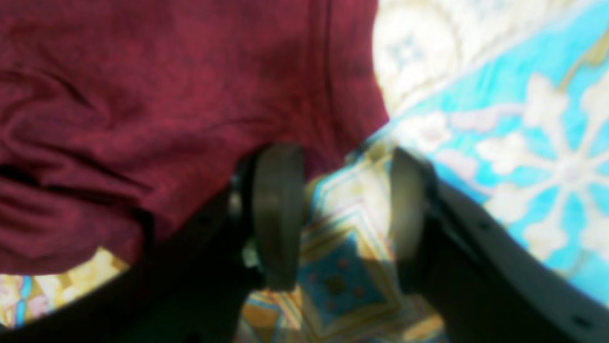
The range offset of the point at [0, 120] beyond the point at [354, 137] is 1.0 inches.
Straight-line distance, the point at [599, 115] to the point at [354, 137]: 3.0 inches.
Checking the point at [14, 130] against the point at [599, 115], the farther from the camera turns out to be the point at [14, 130].
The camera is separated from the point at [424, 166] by 3.4 inches.
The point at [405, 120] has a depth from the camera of 4.5 inches.
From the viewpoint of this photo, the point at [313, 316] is 5.2 inches away.
